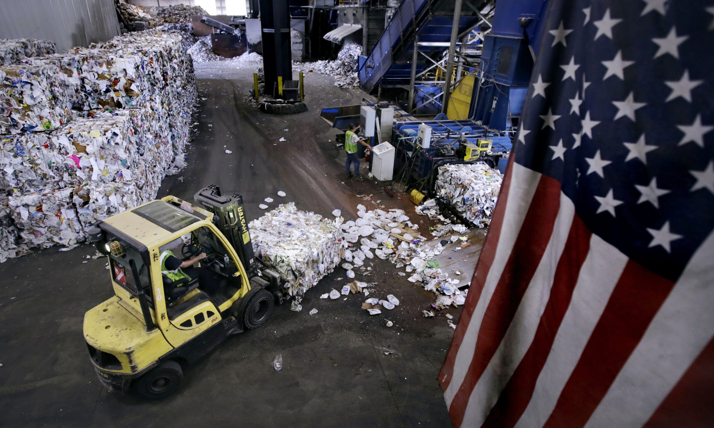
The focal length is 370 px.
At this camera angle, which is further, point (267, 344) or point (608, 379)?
point (267, 344)

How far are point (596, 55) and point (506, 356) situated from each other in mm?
1644

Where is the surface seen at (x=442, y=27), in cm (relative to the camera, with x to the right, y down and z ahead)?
(336, -729, 1429)

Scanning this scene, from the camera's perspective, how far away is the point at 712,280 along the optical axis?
4.23 ft

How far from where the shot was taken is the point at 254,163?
1159 cm

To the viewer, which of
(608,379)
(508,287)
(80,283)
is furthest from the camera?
(80,283)

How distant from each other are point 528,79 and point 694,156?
9.91m

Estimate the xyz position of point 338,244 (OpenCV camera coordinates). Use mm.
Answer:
(-356, 570, 6914)

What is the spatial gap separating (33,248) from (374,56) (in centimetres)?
1617

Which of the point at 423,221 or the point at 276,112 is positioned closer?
the point at 423,221

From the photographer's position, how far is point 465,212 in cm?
832

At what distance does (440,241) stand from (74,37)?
15.4 m

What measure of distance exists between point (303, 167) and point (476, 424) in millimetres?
9820

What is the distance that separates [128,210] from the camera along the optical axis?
180 inches

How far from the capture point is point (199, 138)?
1349 cm

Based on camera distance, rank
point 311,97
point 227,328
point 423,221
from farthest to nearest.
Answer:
point 311,97 → point 423,221 → point 227,328

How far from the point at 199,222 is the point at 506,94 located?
8.95m

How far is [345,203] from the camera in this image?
9.42 m

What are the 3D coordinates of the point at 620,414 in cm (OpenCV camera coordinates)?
(115, 87, 159)

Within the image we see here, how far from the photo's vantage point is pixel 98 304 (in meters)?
5.92

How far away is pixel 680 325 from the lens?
54.4 inches

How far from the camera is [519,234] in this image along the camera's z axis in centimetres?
204

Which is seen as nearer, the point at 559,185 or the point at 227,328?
the point at 559,185
